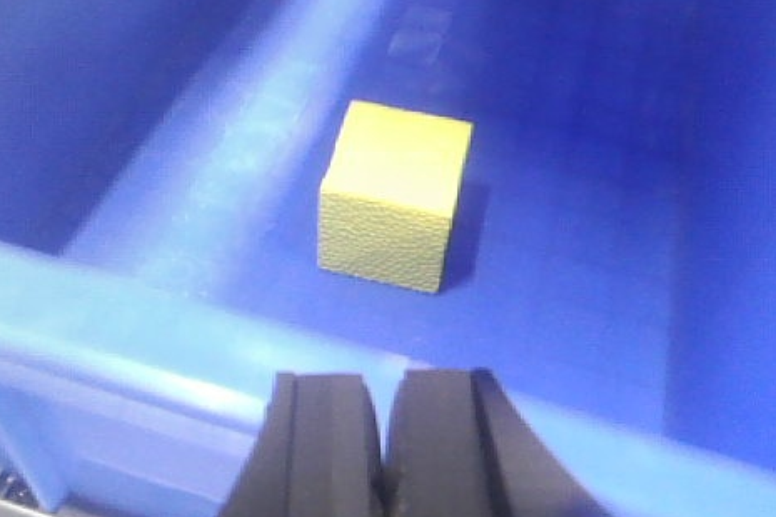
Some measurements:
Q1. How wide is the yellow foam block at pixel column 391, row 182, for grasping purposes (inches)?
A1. 2.3 inches

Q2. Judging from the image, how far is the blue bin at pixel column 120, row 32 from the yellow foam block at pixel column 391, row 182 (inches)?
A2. About 6.6 inches apart.

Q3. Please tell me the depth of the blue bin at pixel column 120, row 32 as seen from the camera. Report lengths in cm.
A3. Roughly 42.3 centimeters.

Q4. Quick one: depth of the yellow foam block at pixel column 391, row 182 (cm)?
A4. Looks like 36.6 centimeters.

